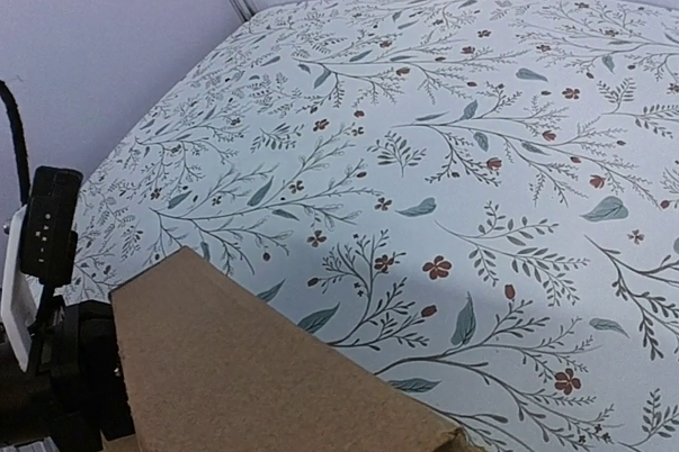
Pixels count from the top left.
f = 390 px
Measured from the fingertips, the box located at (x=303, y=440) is 23 mm away.
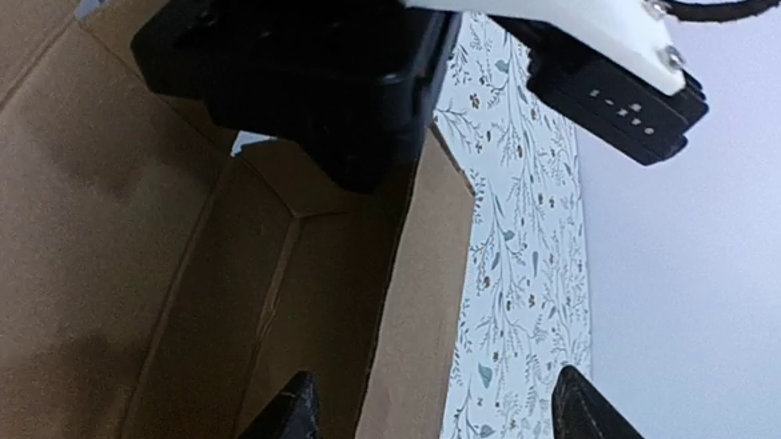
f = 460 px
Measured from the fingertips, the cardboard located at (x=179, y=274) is 125 mm away.
